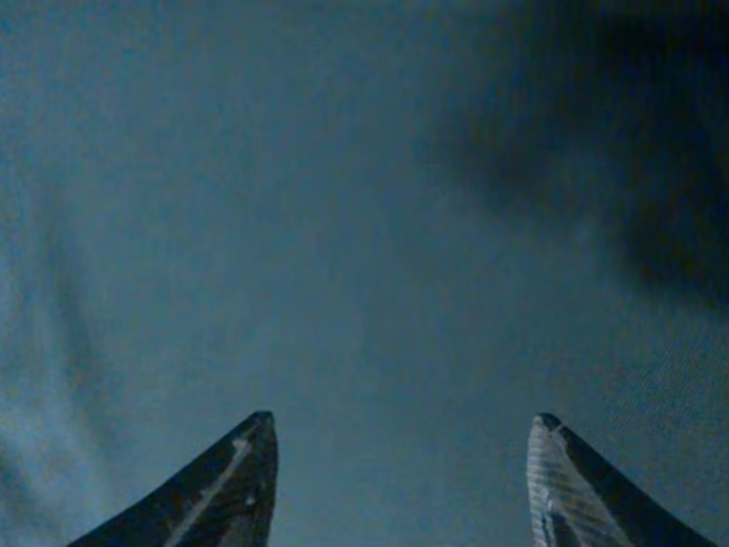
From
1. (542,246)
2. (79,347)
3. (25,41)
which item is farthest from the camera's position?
(79,347)

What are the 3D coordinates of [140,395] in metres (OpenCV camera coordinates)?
(-0.109, 0.060, 0.251)

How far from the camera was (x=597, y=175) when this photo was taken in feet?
0.389

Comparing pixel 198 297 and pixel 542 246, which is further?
pixel 198 297

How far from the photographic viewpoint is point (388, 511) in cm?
18.1

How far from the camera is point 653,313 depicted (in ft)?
0.388

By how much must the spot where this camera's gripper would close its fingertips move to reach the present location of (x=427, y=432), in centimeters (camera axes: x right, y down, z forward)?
(1.4, 1.9, 6.9)

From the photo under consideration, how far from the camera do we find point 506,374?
0.472ft

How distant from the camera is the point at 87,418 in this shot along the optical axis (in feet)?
0.932

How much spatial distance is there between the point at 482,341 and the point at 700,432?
0.061 m

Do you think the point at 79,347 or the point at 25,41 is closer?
the point at 25,41

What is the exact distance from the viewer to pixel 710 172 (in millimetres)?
106

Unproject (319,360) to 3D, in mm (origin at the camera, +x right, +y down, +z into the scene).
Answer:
(-16, 32, 182)

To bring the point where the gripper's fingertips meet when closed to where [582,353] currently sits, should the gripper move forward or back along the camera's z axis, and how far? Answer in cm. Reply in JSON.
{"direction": "forward", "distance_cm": 3.6}

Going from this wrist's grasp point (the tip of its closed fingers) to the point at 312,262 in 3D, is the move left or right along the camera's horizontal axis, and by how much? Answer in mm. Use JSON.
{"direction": "left", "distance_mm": 25}

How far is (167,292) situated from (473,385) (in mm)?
141

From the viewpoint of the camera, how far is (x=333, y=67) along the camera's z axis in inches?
6.04

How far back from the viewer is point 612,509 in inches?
2.29

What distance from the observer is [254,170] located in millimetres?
180

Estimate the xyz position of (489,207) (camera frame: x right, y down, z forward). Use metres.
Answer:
(0.035, -0.019, 0.136)

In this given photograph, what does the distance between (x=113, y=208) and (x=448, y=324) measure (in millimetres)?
165

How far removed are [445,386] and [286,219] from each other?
0.079 m

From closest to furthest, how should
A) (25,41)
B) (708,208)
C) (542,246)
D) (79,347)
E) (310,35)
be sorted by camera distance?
(708,208) < (542,246) < (310,35) < (25,41) < (79,347)

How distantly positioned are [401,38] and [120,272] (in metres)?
0.170

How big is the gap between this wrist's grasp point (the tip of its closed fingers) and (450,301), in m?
0.063

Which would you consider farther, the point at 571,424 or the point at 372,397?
the point at 372,397
